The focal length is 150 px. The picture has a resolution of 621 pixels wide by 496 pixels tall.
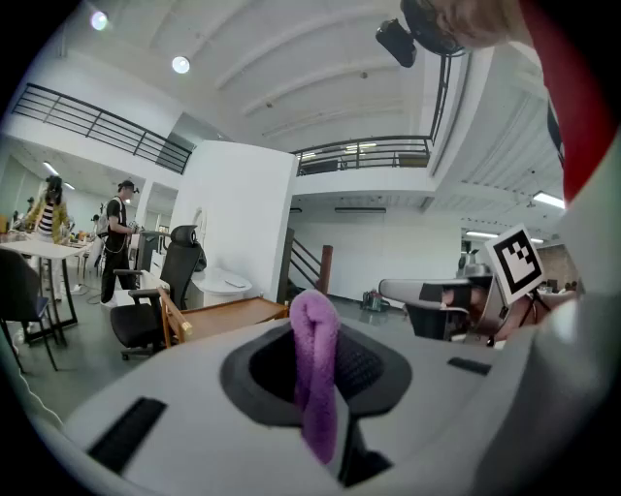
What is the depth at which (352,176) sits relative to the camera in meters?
2.421

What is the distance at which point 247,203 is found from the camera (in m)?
1.465

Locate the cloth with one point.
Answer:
(315,379)

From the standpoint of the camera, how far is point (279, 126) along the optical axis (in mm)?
4435

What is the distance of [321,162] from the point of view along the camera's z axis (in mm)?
2975

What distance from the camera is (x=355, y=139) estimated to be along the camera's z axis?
8.280ft

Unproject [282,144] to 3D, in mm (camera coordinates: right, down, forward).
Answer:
(-1164, -4253, 5243)

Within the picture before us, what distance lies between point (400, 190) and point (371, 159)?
86.3 centimetres

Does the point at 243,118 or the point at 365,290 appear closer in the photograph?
the point at 365,290

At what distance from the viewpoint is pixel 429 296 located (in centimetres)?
13.3

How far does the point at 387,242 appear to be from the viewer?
3223 mm

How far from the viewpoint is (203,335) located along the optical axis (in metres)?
0.429

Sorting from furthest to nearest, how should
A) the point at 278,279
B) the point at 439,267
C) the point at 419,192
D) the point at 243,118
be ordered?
the point at 243,118, the point at 439,267, the point at 419,192, the point at 278,279

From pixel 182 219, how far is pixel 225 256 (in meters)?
1.923

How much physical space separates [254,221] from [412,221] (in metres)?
3.361

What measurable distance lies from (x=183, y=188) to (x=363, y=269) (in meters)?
4.747

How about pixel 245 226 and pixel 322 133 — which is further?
pixel 322 133

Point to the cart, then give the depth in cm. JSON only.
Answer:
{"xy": [228, 315], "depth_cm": 65.2}

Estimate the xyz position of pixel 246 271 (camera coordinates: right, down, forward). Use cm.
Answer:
(-62.1, 23.2, 134.0)
